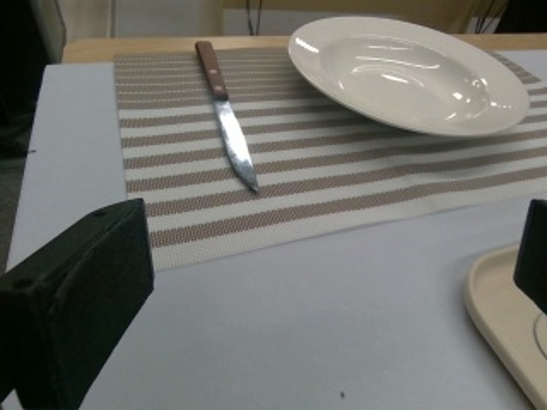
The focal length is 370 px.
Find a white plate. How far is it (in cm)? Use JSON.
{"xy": [395, 69], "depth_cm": 37.4}
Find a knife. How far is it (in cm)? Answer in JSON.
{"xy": [231, 134], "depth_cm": 27.3}
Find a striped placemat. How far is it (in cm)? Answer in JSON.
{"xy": [352, 173], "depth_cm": 26.7}
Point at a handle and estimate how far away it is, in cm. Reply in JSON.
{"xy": [204, 48], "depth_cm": 35.2}
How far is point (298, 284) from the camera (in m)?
0.197
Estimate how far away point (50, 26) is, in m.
1.203
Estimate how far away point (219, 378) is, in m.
0.160
